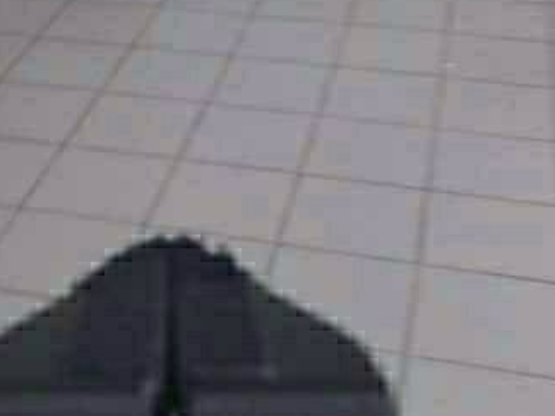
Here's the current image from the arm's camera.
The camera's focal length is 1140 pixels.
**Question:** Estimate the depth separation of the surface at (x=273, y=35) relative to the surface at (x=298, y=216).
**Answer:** Roughly 0.67 m.

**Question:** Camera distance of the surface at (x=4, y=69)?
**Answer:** It's 2.73 m away.

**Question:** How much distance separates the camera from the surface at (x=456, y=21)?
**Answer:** Its depth is about 2.99 m.

